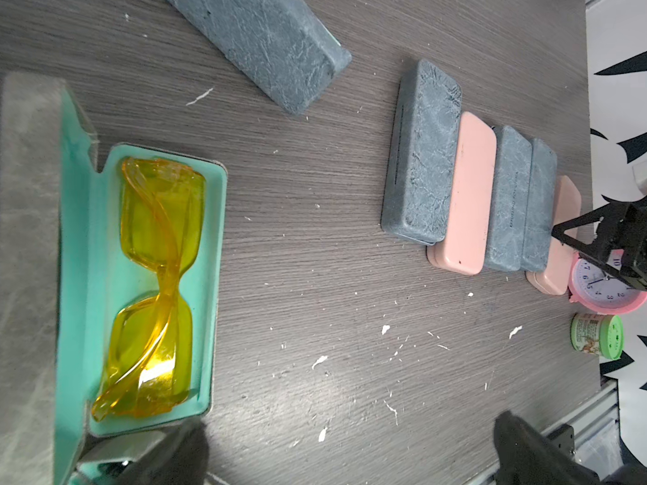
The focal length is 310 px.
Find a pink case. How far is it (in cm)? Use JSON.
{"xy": [458, 253], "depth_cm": 32.3}
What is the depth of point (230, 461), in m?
0.23
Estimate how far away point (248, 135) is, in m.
0.24
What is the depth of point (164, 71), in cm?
20.6
